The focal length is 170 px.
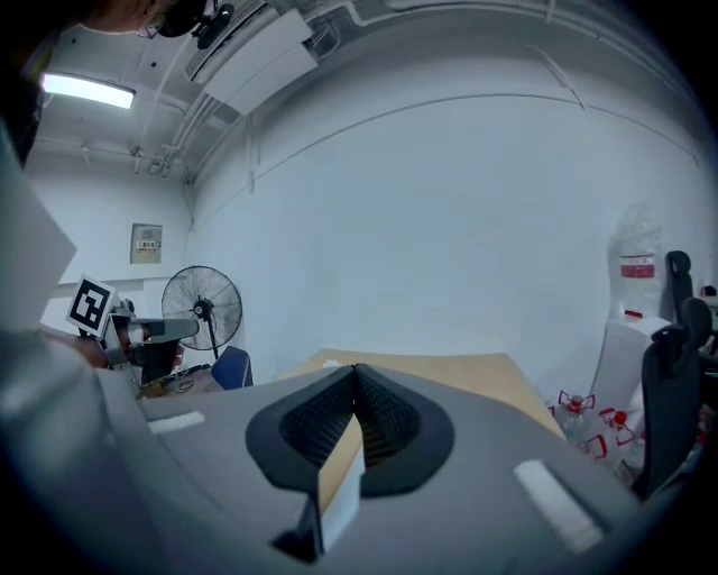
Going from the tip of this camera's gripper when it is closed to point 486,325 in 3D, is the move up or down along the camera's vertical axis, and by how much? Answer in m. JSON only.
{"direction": "down", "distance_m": 0.136}

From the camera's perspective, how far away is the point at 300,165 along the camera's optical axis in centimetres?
105.6

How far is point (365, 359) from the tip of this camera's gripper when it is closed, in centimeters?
82.9

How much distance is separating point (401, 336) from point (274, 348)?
103.3 cm

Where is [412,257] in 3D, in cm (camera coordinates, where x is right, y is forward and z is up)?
(26.6, 80.6, 13.4)

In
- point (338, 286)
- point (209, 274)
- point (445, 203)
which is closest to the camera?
point (445, 203)

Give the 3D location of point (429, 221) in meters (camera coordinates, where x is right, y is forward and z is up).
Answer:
(0.343, 0.759, 0.306)

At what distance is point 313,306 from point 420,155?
108.2 cm

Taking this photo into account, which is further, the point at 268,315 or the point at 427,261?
the point at 268,315

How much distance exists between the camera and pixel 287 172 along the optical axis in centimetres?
110.8

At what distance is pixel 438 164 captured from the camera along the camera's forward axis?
2.327ft

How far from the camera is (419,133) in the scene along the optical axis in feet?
2.37

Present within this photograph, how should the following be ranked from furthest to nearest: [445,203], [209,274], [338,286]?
[209,274]
[338,286]
[445,203]

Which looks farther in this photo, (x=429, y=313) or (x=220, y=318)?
(x=220, y=318)

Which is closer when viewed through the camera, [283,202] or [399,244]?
[399,244]

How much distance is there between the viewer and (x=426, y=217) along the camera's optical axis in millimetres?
761

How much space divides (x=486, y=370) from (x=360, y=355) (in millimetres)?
627

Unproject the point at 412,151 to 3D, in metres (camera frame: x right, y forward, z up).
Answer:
(0.291, 0.752, 0.722)

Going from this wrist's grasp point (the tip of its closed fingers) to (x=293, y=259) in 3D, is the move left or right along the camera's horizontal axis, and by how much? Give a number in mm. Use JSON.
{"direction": "left", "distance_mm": 442}

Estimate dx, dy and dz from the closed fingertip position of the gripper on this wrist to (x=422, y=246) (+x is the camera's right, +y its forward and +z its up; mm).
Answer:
(318, 676, 239)

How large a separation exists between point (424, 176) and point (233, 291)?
184.2cm

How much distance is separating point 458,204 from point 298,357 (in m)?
1.37

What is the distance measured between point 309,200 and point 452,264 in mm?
950

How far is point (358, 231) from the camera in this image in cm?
91.3

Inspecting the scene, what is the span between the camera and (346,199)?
92.8 centimetres

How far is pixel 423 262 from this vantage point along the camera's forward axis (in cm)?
78.6

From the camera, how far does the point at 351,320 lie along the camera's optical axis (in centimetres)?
96.7
